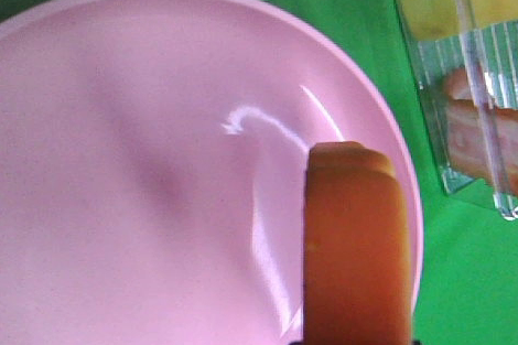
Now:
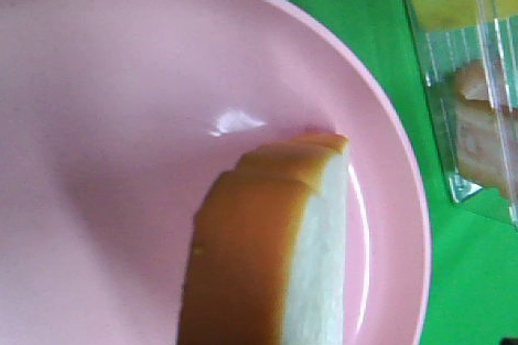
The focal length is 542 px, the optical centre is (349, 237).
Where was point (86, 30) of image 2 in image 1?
[131, 41]
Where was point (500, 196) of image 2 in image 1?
[487, 186]
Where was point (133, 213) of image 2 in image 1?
[167, 194]
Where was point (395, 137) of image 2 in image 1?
[390, 131]
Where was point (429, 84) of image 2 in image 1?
[421, 87]
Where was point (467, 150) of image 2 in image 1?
[456, 145]
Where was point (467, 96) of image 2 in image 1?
[455, 97]
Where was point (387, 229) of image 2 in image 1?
hidden
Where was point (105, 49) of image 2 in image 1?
[146, 56]
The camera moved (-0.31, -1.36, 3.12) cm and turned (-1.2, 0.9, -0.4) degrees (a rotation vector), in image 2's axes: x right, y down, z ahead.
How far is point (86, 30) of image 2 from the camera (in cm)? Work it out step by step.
In image 1: (131, 41)
Lens distortion: small
Corrected for the turn = (131, 41) rotated by (1.2, -0.9, 0.4) degrees = (121, 25)
Disparity in x = 121 − 86 = 35 px
Pixels from centre = 121 − 349 = -228 px
Depth = (focal length × move right − pixels from centre × move ahead) / disparity = (542 × (-0.31) − (-228) × 3.12) / 35 = (-168.02 − (-711.36)) / 35 = 543.34 / 35 = 15.5 cm
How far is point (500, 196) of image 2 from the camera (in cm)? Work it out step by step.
In image 1: (487, 186)
Lens distortion: small
Corrected for the turn = (487, 186) rotated by (1.2, -0.9, 0.4) degrees = (479, 176)
Disparity in x = 479 − 500 = -21 px
Pixels from centre = 479 − 349 = 130 px
Depth = (focal length × move right − pixels from centre × move ahead) / disparity = (542 × (-0.31) − 130 × 3.12) / (-21) = (-168.02 − 405.6) / (-21) = -573.62 / (-21) = 27.3 cm
